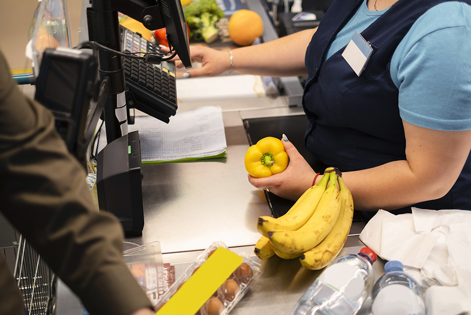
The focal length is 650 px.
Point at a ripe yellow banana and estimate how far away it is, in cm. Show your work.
Location: (334, 235)
Edge pixels: (315, 269), (350, 193)
Apparent size = √((350 - 315)² + (269 - 193)²) = 84 px
Real size ≈ 14.4 cm
Distance from the camera = focal length × real size / apparent size = 650 × 14.4 / 84 = 111.4 cm
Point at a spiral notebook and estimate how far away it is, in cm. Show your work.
Location: (179, 137)
Edge pixels: (99, 143), (225, 132)
Apparent size = √((225 - 99)² + (143 - 132)²) = 126 px
Real size ≈ 28.0 cm
Distance from the camera = focal length × real size / apparent size = 650 × 28.0 / 126 = 144.4 cm
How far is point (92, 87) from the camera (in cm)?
85.1
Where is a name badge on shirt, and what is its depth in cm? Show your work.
Location: (357, 53)
Edge pixels: (357, 75), (358, 31)
Apparent size = √((358 - 357)² + (75 - 31)²) = 44 px
Real size ≈ 7.8 cm
Distance from the camera = focal length × real size / apparent size = 650 × 7.8 / 44 = 115.2 cm
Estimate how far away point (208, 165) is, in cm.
137.0
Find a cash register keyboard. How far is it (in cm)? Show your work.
Location: (149, 77)
Edge pixels: (122, 26), (167, 121)
Apparent size = √((167 - 122)² + (121 - 26)²) = 105 px
Real size ≈ 21.4 cm
Distance from the camera = focal length × real size / apparent size = 650 × 21.4 / 105 = 132.5 cm
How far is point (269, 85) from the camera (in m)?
1.661
